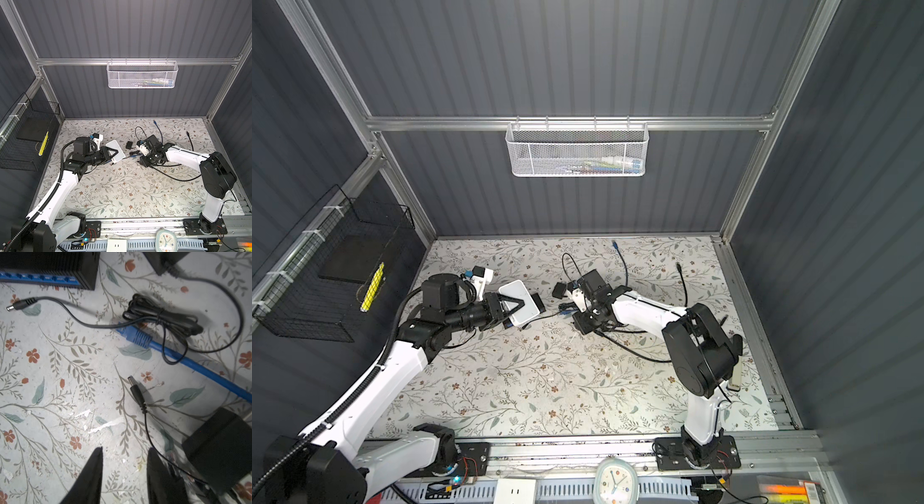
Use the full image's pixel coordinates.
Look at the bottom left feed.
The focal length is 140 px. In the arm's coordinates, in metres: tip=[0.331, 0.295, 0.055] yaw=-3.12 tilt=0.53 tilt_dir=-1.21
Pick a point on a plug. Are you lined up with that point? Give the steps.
Plug: pixel (135, 391)
Where the gripper would land: (132, 430)
Error right in the image ≈ 0.005 m
Error up in the image ≈ 0.037 m
Image right, in the arm's axes = (cos(yaw), sin(yaw)) = (cos(-3.12), sin(-3.12)) = (-1.000, -0.022)
Image up, in the arm's axes = (-sin(yaw), cos(yaw)) = (0.022, -1.000)
Move = error right × image right + error up × image up = 0.005 × (-1.000, -0.022) + 0.037 × (0.022, -1.000) = (-0.004, -0.037) m
Goal = tip + move = (0.331, 0.295) + (-0.004, -0.037) = (0.327, 0.258) m
Distance to move = √((-0.004)² + (-0.037)²) = 0.037 m
Lined up (within 0.02 m)? 0.037 ≥ 0.02, so no
